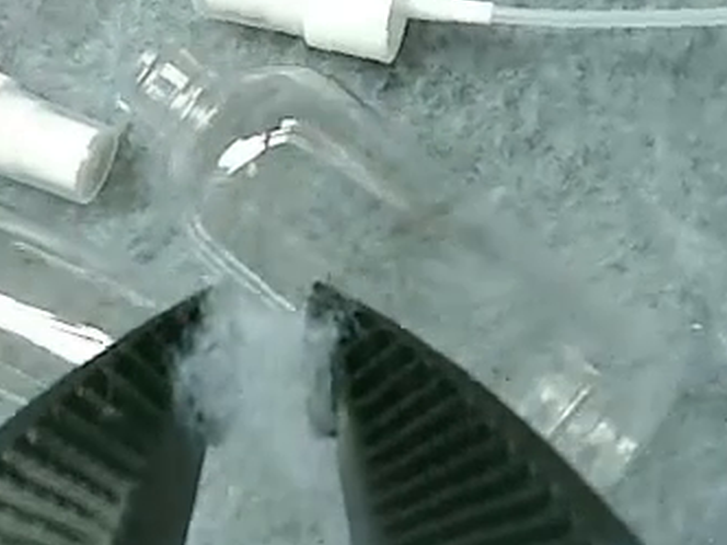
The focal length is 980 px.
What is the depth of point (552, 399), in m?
0.20
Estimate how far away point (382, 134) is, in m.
0.20
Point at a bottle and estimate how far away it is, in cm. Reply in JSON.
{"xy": [301, 191], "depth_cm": 20.8}
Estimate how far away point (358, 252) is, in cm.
20.7
